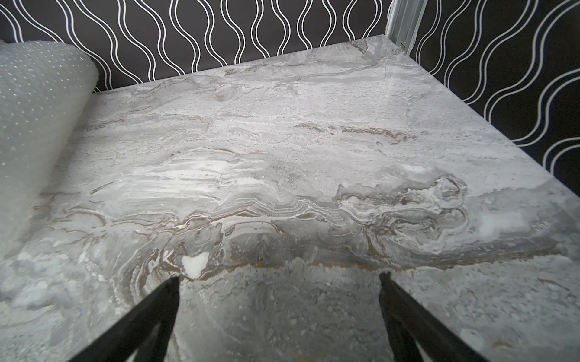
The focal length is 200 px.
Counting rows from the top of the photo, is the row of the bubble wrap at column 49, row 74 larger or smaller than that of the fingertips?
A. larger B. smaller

B. smaller

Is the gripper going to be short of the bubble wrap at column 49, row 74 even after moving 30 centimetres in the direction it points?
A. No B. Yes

A. No

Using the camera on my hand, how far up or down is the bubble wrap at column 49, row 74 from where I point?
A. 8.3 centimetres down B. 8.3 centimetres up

B. 8.3 centimetres up

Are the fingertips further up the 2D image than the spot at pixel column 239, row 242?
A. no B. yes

A. no

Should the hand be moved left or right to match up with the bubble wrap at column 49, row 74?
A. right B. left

B. left

